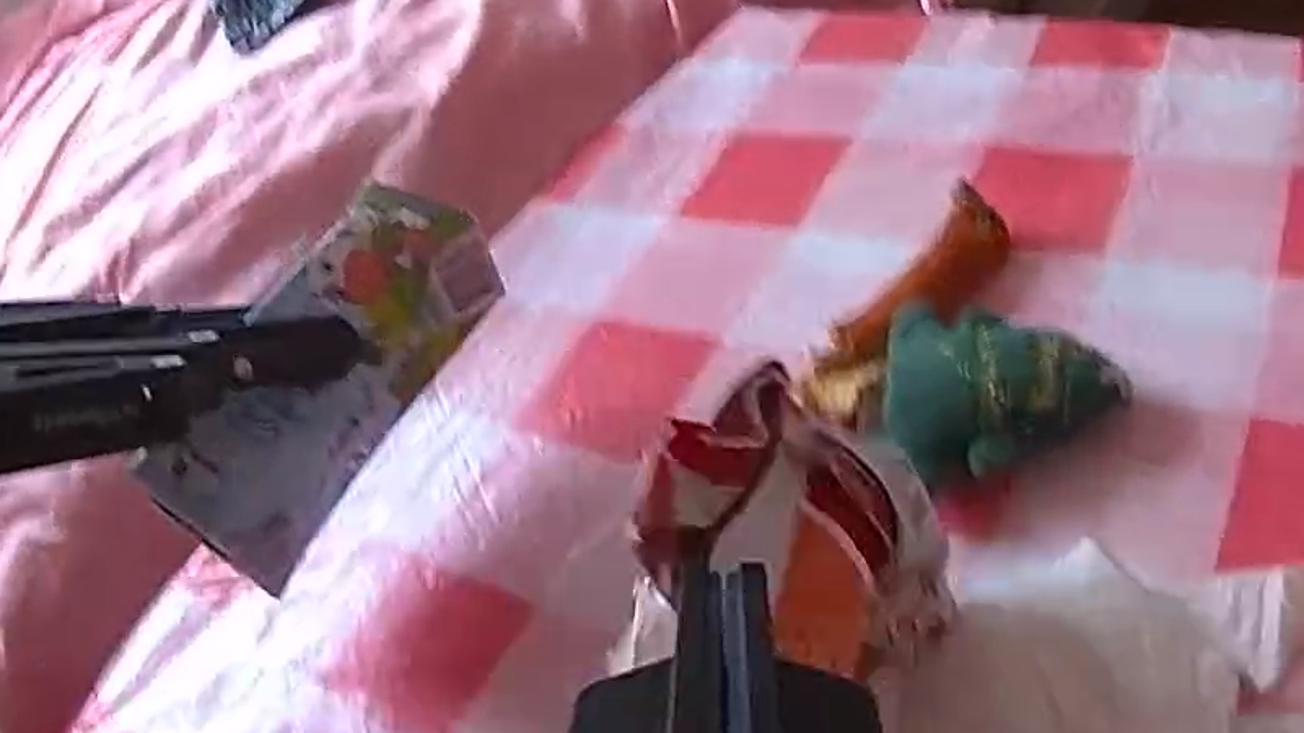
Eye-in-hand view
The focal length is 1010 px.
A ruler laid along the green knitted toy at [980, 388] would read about 59 millimetres.
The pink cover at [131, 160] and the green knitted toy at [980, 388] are 534 millimetres apart.
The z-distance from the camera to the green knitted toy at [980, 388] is 249 millimetres.
